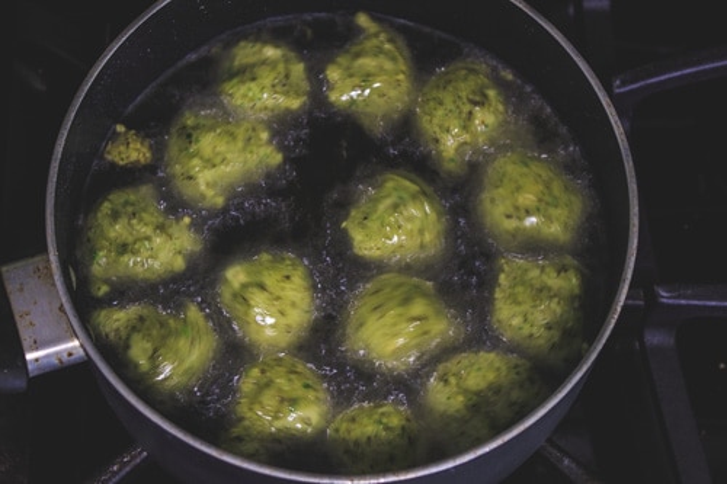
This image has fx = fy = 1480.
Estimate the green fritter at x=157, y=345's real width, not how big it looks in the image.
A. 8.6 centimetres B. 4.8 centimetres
B
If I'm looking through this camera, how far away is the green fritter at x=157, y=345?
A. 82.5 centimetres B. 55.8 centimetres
B
